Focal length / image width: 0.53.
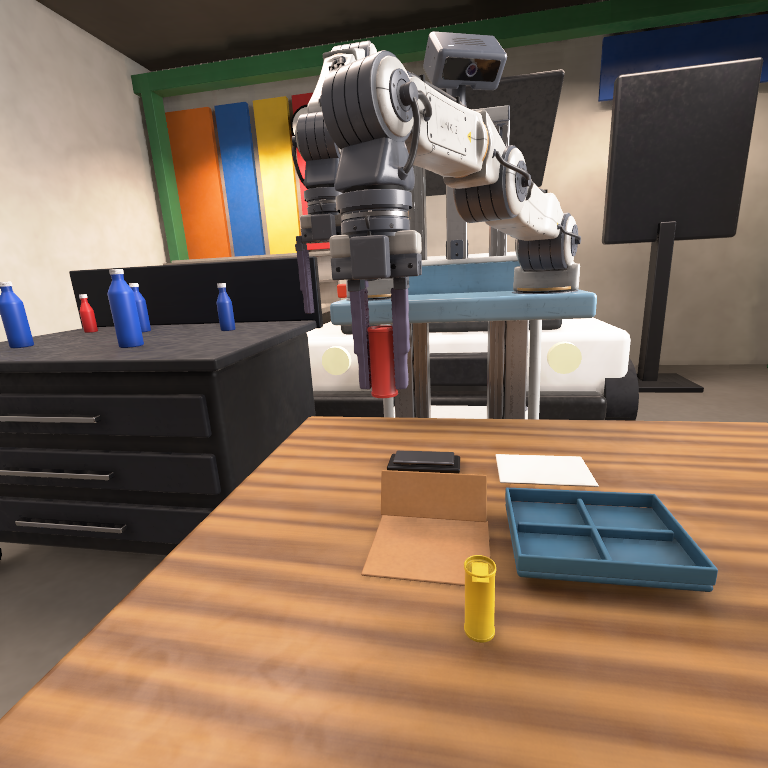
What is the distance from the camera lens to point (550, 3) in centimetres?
383.6

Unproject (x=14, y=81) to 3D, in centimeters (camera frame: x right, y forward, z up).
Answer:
(-284.2, 326.9, 232.7)

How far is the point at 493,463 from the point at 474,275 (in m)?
0.496

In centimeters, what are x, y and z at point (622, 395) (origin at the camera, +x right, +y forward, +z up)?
(143.3, 255.2, -6.9)

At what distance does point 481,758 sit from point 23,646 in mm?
1793

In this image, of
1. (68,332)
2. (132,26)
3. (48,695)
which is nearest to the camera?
(48,695)

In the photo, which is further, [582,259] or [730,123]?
[582,259]

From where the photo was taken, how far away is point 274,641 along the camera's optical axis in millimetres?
389

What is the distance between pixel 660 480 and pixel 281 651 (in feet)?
1.872

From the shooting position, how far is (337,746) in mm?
301

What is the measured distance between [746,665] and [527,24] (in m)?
4.838

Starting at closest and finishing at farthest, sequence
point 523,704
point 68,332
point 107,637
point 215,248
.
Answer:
1. point 523,704
2. point 107,637
3. point 68,332
4. point 215,248

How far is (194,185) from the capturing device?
4886 mm

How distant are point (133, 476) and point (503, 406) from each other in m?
1.219

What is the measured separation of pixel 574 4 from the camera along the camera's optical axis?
3.870 m

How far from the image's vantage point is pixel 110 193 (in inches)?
163.55

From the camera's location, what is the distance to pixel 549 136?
2897 millimetres

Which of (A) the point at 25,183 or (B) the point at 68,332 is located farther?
(A) the point at 25,183

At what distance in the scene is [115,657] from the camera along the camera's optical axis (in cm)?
38.2

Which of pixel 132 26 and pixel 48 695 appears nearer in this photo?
pixel 48 695

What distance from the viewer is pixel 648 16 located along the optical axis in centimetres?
353.6

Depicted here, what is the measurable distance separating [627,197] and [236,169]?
396.2 centimetres

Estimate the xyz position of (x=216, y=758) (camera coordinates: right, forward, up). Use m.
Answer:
(-0.117, 0.297, -0.262)
